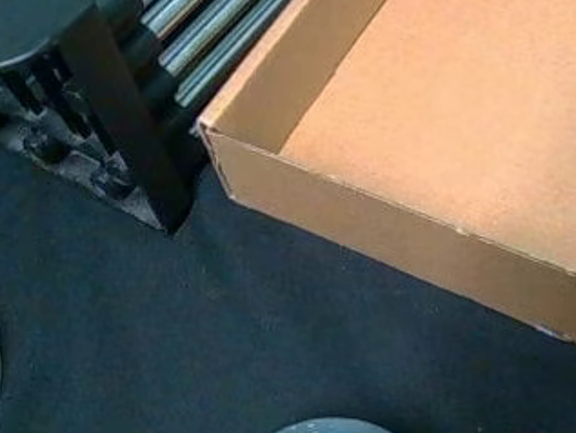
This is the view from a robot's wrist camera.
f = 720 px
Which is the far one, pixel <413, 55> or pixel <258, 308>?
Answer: pixel <413, 55>
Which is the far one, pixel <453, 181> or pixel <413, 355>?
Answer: pixel <453, 181>
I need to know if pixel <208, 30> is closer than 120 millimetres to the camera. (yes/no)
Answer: no
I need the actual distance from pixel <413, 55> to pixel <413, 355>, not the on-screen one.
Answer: 126 millimetres
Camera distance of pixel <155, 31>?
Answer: 217 millimetres
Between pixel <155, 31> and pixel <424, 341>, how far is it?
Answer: 119 millimetres
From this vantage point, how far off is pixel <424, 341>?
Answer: 211 millimetres
